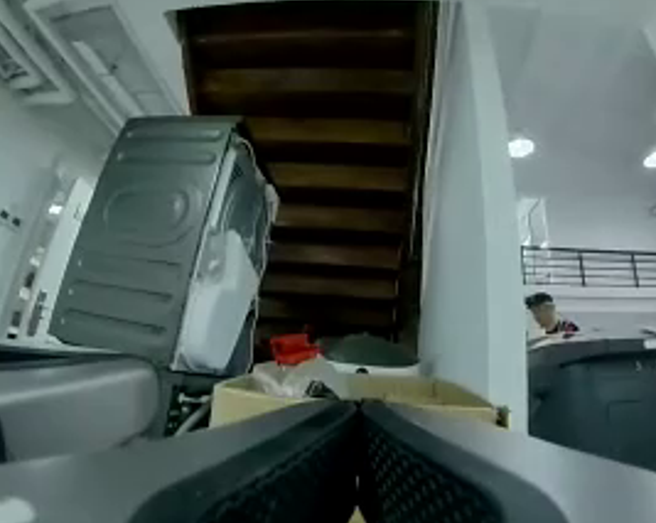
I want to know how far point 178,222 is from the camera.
42.6 inches or so.
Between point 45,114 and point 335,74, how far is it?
About 82.8 inches, straight-line.
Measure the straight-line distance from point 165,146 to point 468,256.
approx 41.5 inches
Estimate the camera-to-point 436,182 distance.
It's roughly 78.5 inches from the lens.
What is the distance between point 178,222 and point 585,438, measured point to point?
Close to 50.2 inches.
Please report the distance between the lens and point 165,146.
The depth is 46.7 inches.
